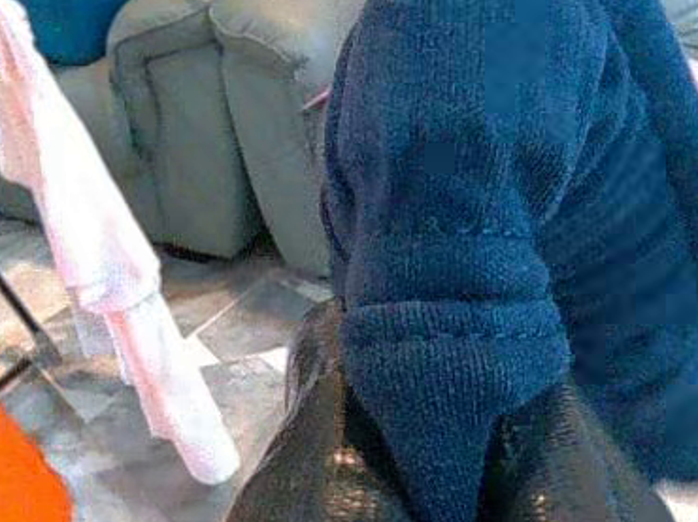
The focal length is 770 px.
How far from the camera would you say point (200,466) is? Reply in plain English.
It's 105.7 cm away.
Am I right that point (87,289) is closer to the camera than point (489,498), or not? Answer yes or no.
no
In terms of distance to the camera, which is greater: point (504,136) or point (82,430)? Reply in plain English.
I think point (82,430).
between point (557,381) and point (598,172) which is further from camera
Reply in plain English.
Point (598,172) lies farther out.
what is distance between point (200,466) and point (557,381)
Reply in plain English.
The distance is about 105.1 cm.
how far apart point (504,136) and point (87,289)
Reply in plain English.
Best guess: 82.6 cm.
